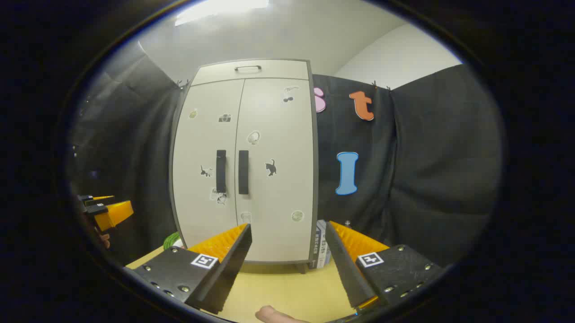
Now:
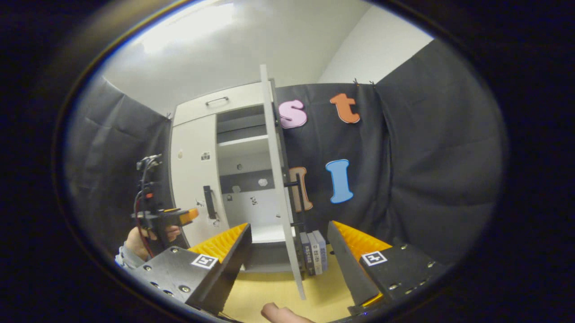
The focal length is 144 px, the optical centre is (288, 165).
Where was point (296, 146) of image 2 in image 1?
hidden
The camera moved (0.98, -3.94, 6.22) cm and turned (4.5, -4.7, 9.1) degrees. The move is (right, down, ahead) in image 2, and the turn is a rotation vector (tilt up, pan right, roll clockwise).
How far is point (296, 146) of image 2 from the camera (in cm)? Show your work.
Match in image 1: hidden, so can't triangulate
Depth by eye ≈ 89.5 cm
